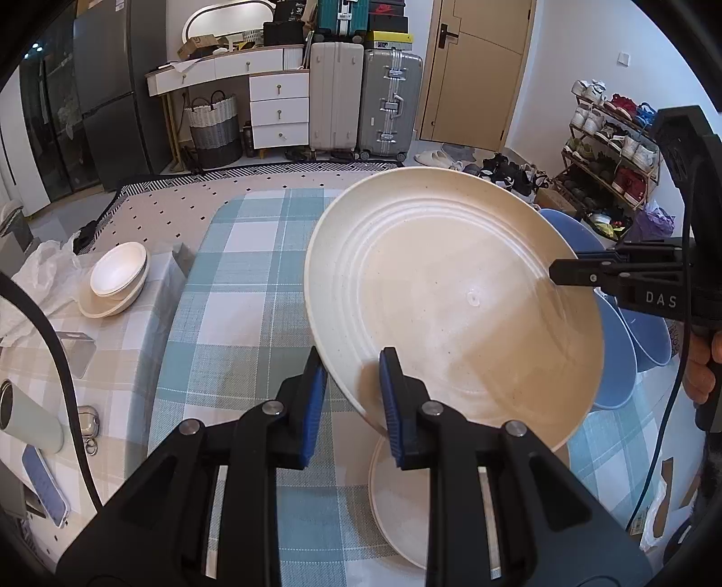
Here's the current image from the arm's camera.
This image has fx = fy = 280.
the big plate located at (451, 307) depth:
0.17 m
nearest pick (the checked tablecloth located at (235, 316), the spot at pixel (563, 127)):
the checked tablecloth located at (235, 316)
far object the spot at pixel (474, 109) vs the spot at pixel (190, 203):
the spot at pixel (474, 109)
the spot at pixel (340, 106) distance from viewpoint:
1.40 m
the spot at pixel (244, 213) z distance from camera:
0.44 m
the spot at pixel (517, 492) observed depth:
0.04 m
